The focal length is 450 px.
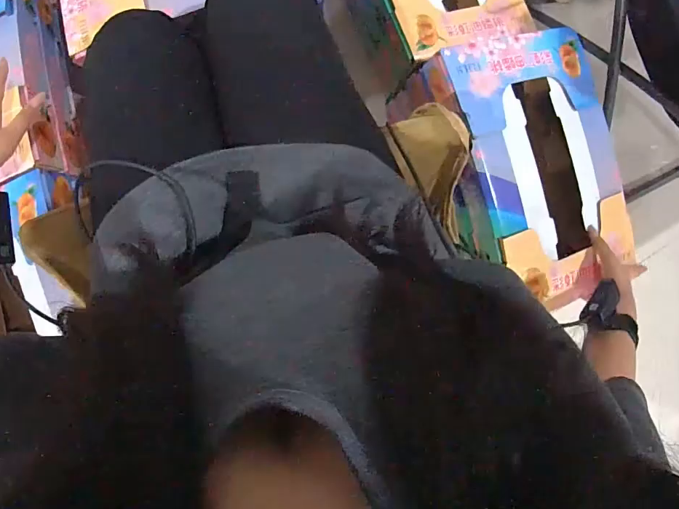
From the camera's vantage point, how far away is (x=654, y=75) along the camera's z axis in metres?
0.640

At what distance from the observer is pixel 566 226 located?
600 mm

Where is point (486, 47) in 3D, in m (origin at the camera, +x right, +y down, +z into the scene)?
(0.209, -0.280, 0.544)

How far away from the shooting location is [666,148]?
3.376 ft

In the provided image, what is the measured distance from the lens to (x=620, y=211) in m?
0.601

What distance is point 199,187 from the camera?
1.324 ft

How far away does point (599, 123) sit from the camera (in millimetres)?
578

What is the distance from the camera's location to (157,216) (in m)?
0.399

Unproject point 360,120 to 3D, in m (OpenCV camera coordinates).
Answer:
(0.024, -0.146, 0.476)

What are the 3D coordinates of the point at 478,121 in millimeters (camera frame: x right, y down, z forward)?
(189, -174, 557)

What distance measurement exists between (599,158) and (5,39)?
94.0 centimetres

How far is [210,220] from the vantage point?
0.421m

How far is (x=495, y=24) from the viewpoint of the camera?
63.7cm
